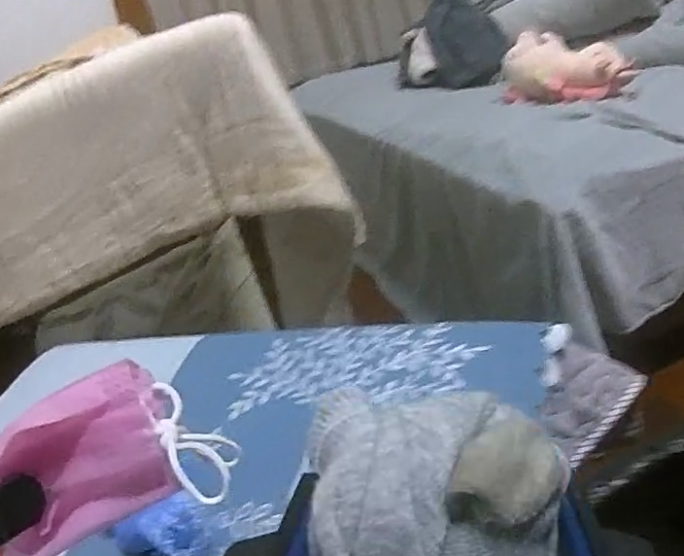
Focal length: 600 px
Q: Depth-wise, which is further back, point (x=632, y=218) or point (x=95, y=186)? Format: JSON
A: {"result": "point (x=632, y=218)"}
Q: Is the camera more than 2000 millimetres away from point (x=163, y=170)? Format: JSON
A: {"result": false}
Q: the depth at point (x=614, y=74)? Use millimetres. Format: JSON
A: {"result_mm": 1109}
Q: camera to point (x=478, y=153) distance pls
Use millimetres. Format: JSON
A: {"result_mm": 1036}
